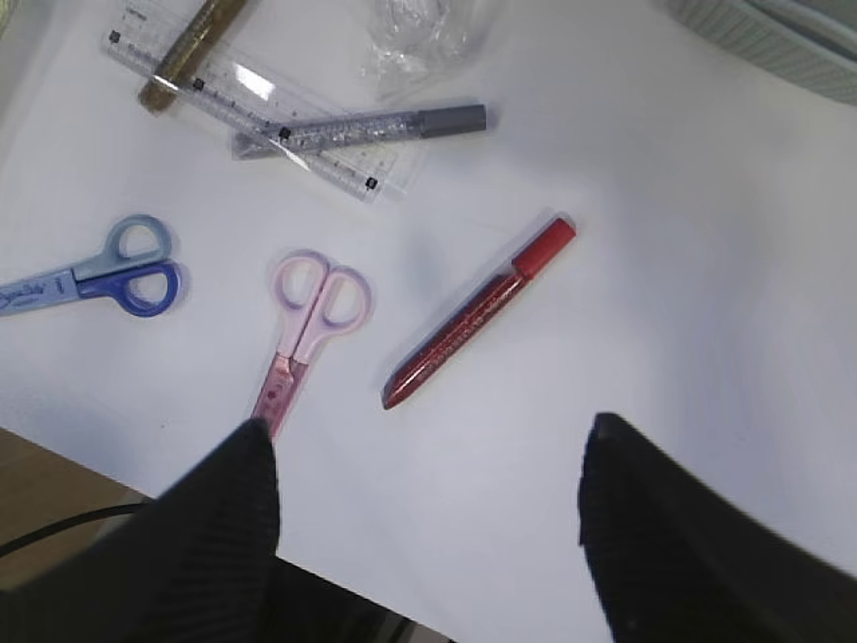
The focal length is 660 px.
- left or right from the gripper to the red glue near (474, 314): right
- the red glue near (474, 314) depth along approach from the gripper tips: 192 millimeters
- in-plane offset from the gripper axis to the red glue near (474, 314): 28 millimeters to the right, 70 millimeters down
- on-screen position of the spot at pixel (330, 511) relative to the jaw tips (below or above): below
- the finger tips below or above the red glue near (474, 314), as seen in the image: below
